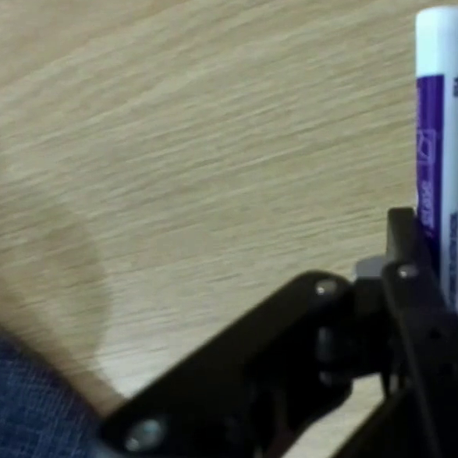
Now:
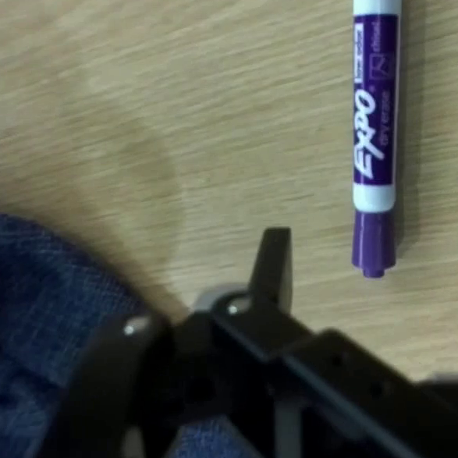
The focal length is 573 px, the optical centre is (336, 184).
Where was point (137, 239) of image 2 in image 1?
[65, 326]
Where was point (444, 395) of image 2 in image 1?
on the gripper
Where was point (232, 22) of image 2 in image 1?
[151, 105]
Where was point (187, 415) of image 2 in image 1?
on the gripper
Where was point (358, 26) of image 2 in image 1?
moved
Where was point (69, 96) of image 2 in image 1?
out of view
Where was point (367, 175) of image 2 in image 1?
moved
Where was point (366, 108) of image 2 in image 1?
moved
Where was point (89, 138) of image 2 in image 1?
[11, 225]
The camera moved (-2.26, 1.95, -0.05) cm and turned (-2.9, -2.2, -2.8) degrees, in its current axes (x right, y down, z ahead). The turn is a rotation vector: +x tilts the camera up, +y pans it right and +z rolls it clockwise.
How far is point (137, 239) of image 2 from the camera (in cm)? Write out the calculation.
Match in image 1: (65, 326)
Lens distortion: small
Without the rotation = (65, 326) rotated by (2.9, 2.2, 2.8) degrees = (88, 281)
Disparity in x = 88 - 137 = -49 px
Pixels from centre = 88 - 336 = -248 px
Depth = (focal length · move right - pixels from centre · move ahead) / disparity = (573 · (-2.26) - (-248) · (-0.05)) / (-49) = (-1294.98 - 12.4) / (-49) = -1307.38 / (-49) = 26.7 cm
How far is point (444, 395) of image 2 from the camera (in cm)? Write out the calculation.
Match in image 1: it moves with the camera, so can't triangulate
Estimated depth ≈ 8.9 cm
